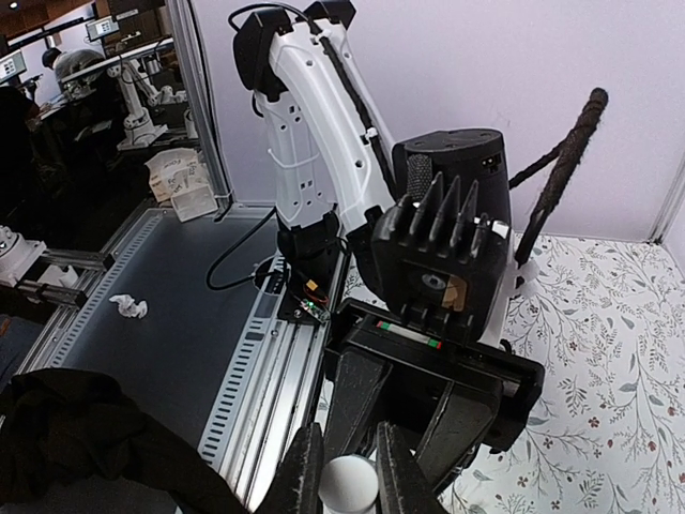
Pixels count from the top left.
> How far away from the viewer does point (x=270, y=380) sit in centimetres?
47.8
> Out of point (x=178, y=86) and point (x=31, y=307), which is closer in?
point (x=31, y=307)
> What's the camera depth reading for point (x=328, y=308) in centimetres?
56.5
> Can you tell me whether point (x=111, y=392) or point (x=240, y=114) is closer to the camera?
point (x=111, y=392)
> Depth to point (x=259, y=67), please. [centimetres]
30.7
> Calculate the distance from point (x=328, y=308) to point (x=178, y=86). [centimetres]
92.8
